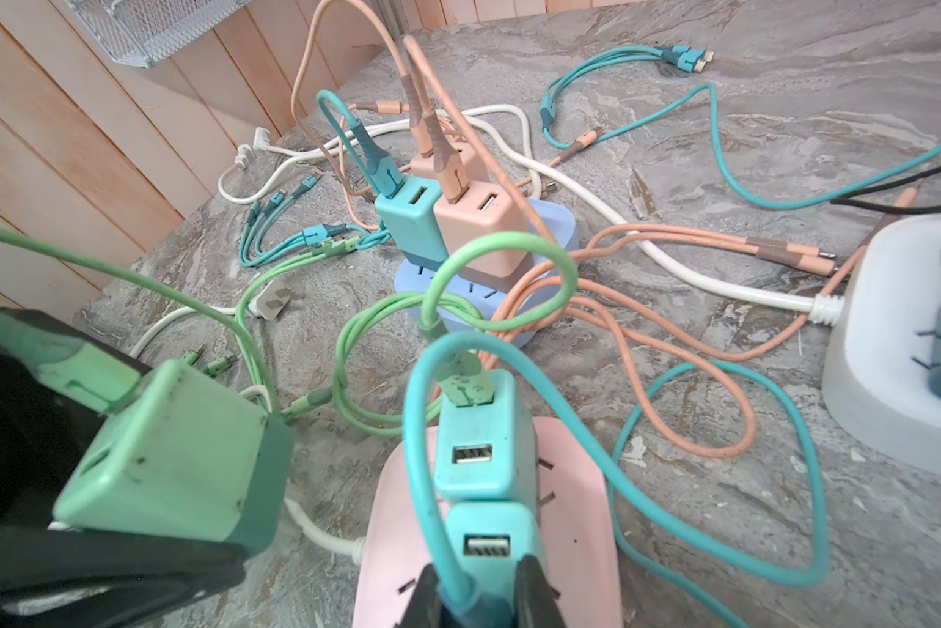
### If y increases upward from the bottom of the image, is the y of the green plug at (165, 449) minus the y of the pink socket positive or negative?
positive

### If the arm must stay on the far side of the pink socket from the green plug at (165, 449), which side of the pink socket should it be on, right or left?
right

### If crop_x is updated from the green plug at (165, 449)'s center x to the pink socket's center x, does the crop move toward the left or right?
right

### Scrolling through this picture from its upper end, which of the green plug at (165, 449) or the pink socket do you come across first?
the green plug

